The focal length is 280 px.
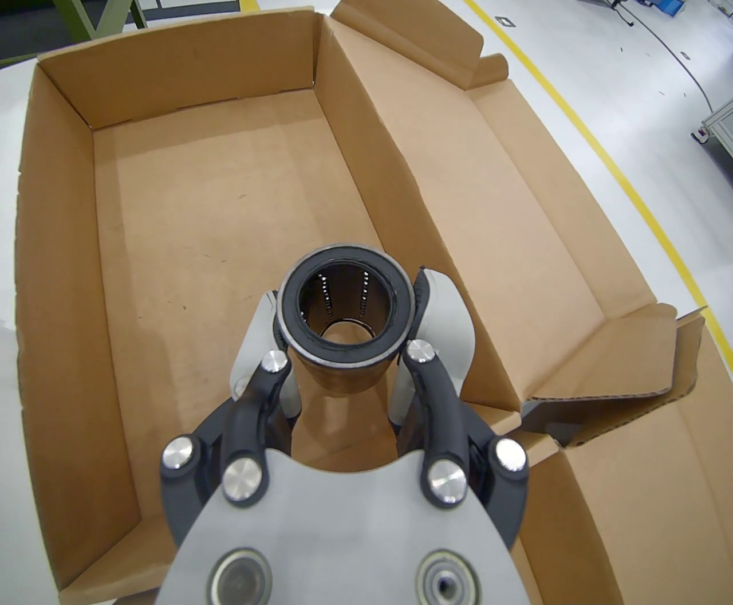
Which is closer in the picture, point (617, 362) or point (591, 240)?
point (617, 362)

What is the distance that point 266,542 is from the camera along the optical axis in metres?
0.048

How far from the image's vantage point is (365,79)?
18.7 centimetres

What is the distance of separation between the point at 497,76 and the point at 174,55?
0.346m

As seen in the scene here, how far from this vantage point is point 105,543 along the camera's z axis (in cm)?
11.5

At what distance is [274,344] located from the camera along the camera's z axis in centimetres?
9.9

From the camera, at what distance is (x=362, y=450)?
16.6cm

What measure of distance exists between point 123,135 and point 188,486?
290 millimetres

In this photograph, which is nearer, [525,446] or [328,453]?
[525,446]

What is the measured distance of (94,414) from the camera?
0.460 ft

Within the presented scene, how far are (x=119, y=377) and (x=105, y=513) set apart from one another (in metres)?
0.077

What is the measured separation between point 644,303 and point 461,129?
25.4 centimetres

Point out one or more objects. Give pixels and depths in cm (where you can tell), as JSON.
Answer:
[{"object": "hollow dark metal cylinder", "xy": [349, 374]}, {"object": "open brown cardboard box", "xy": [189, 229], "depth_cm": 20.4}]

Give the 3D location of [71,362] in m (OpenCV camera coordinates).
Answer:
(-0.155, 0.039, 0.137)

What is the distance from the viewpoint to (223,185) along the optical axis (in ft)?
0.718

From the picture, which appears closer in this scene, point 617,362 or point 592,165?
point 617,362

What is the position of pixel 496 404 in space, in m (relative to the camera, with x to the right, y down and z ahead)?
(0.073, 0.062, 0.143)

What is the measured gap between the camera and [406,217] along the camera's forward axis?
17.9cm
